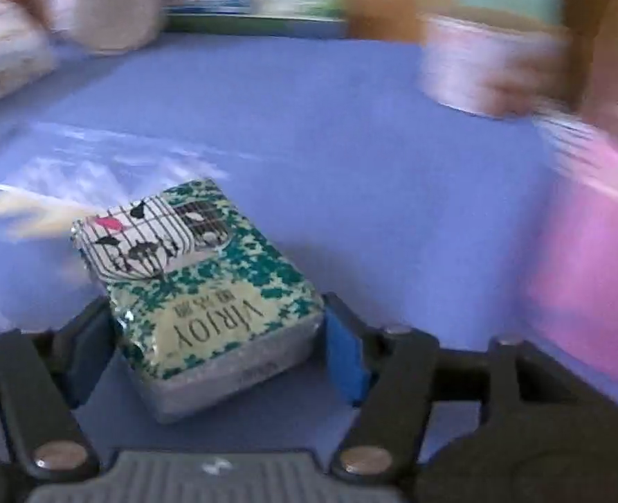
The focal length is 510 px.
Does the gap between the lens and the spot at (8, 492) exceed 80 millimeters? Answer yes or no.

No.

how far apart the spot at (137, 215) and the spot at (410, 298)
Answer in millimeters.

97

Give me the range from the camera to the green tissue pack located at (204, 288). Answer in millimeters.

130

